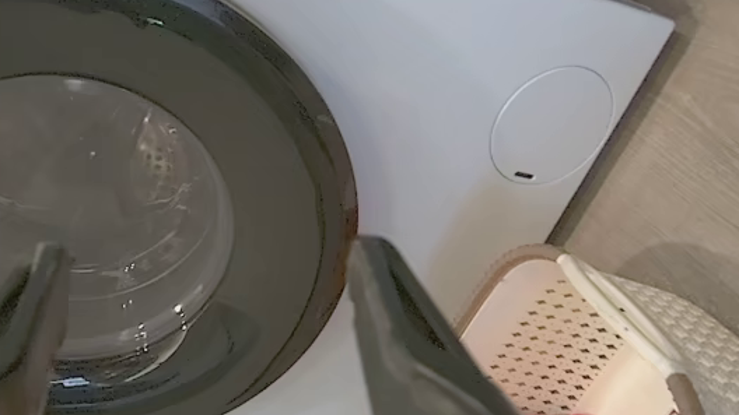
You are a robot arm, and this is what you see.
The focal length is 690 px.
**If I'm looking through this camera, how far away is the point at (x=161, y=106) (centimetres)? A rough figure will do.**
roughly 50 cm

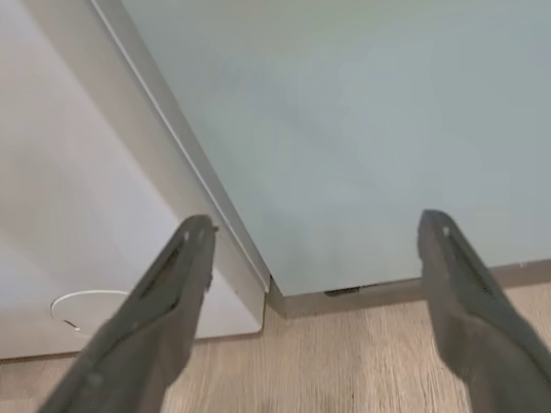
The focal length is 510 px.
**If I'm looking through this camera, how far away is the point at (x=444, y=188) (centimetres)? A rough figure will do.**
roughly 31 cm

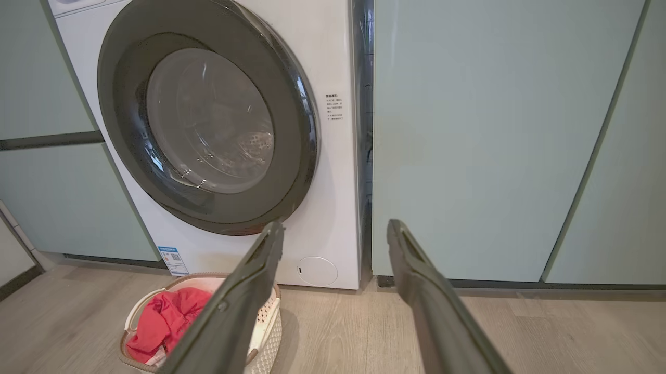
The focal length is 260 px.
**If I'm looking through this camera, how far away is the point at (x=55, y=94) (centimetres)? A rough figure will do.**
roughly 56 cm

